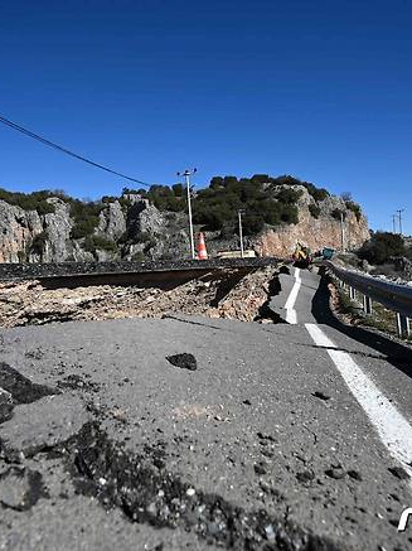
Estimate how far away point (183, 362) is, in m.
3.427
